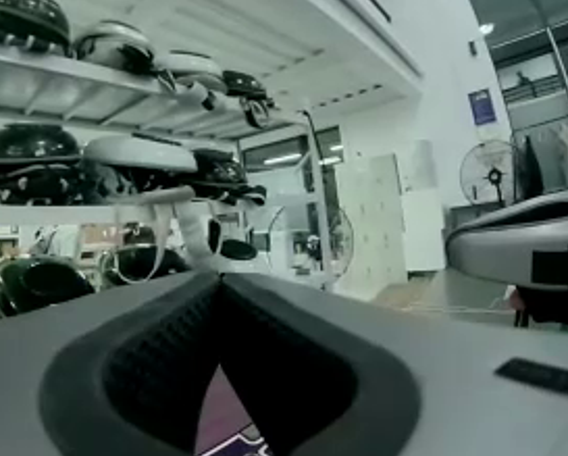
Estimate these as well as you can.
[request] I wonder if point (x=396, y=261) is further away from the camera than point (x=109, y=115).
[reply] yes
[request] closest to cam between point (x=429, y=228) and point (x=298, y=167)?
[reply] point (x=429, y=228)
[request] Please tell me whether point (x=219, y=53) or point (x=302, y=250) is farther from the camera.
[reply] point (x=302, y=250)
[request] What's the distance to point (x=444, y=307) from the camera position? In m, please.
[reply] 3.00 m
